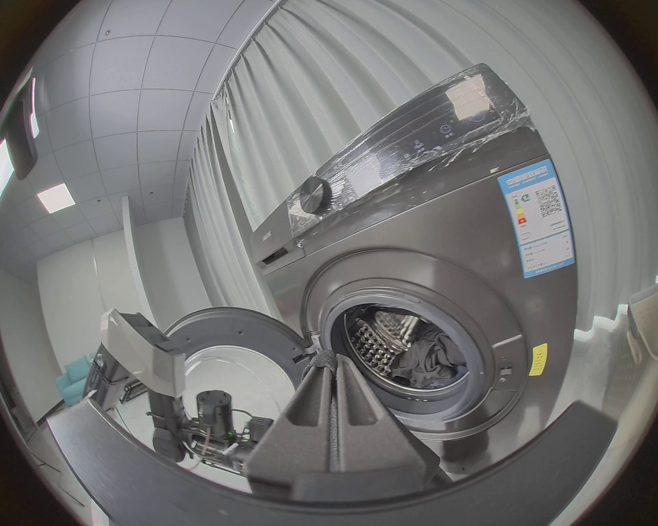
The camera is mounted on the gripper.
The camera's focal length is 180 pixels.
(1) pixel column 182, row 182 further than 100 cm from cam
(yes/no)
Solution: yes
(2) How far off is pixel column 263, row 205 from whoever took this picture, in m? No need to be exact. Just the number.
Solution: 1.30
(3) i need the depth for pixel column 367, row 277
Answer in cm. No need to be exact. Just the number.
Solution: 28
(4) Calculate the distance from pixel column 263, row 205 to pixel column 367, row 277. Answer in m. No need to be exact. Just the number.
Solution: 1.26
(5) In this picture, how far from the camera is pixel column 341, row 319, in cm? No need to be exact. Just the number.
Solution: 39
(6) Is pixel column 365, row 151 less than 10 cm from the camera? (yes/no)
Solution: no
